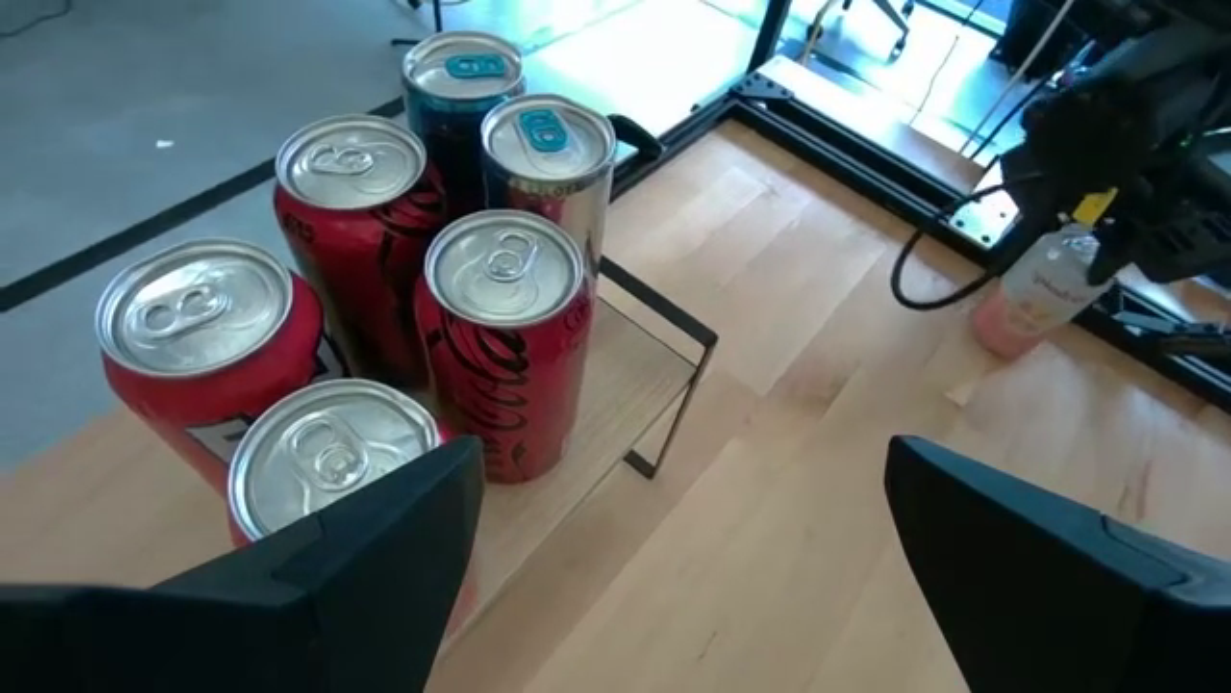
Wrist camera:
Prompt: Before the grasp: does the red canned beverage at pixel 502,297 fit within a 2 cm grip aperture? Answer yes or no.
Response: No

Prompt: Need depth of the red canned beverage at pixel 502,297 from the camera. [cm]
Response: 21.0

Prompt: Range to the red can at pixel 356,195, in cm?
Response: 22.7

